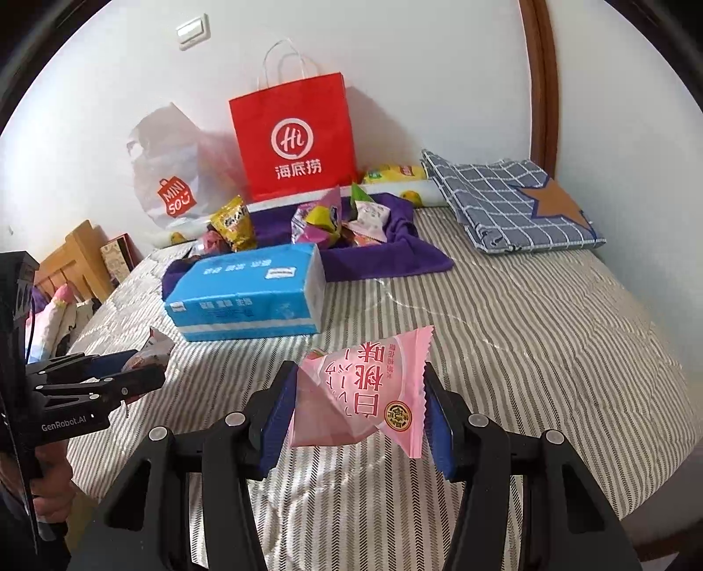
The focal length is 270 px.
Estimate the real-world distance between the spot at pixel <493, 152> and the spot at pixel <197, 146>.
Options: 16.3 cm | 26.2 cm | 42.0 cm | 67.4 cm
67.4 cm
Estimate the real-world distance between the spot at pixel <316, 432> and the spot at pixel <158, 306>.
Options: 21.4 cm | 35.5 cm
35.5 cm
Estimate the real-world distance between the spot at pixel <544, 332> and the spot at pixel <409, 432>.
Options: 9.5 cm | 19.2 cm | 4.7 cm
19.2 cm
